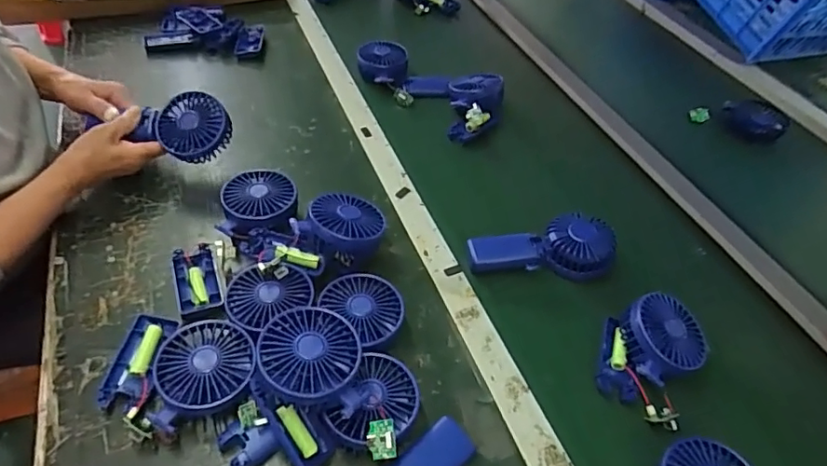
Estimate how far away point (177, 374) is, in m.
0.488
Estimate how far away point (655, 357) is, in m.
0.540
